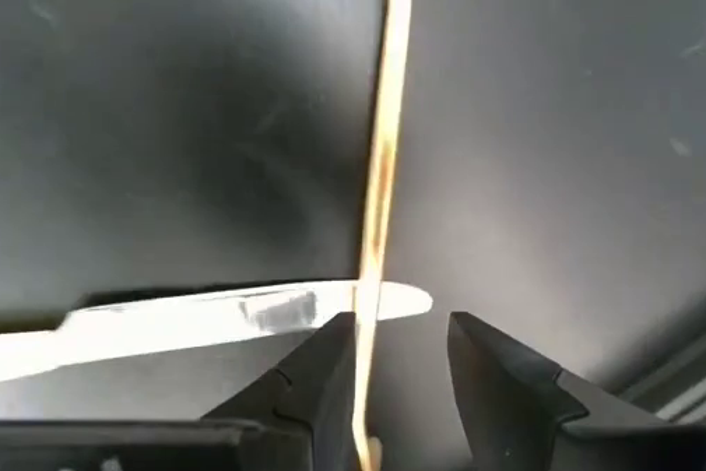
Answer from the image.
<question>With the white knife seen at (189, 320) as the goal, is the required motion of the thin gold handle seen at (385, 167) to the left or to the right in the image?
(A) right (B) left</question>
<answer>(B)</answer>
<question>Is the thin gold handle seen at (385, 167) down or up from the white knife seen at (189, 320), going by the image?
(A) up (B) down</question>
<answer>(A)</answer>
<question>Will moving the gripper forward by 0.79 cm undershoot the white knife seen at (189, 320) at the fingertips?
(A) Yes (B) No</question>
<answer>(A)</answer>
